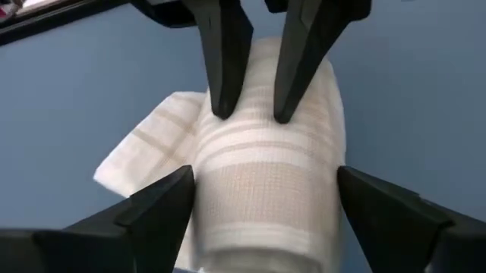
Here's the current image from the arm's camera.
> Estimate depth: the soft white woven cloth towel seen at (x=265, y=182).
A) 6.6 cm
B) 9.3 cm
B)
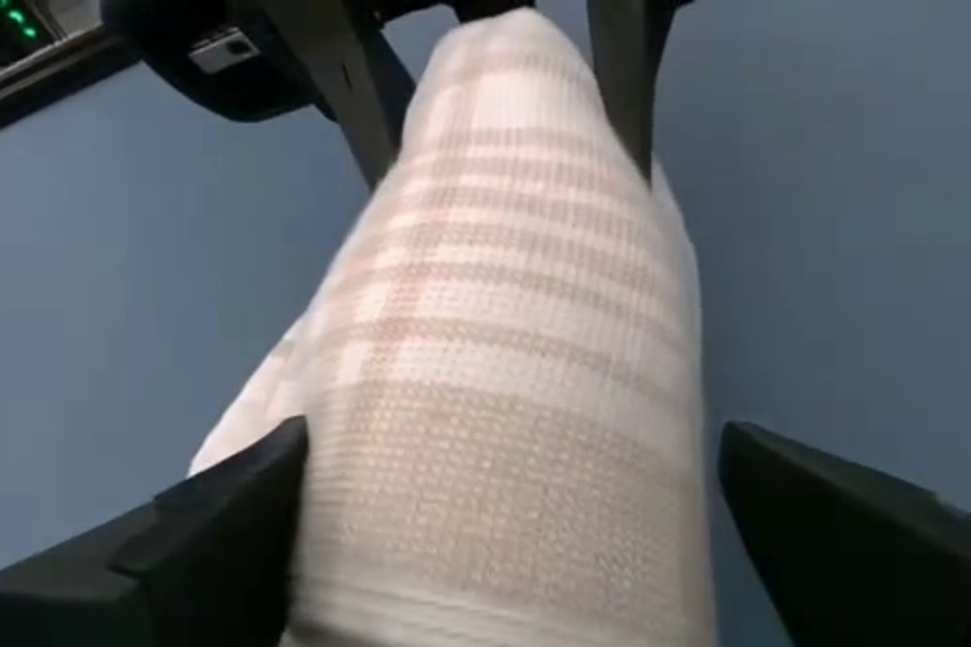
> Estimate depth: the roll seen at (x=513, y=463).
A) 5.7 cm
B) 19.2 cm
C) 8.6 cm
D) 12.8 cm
C)
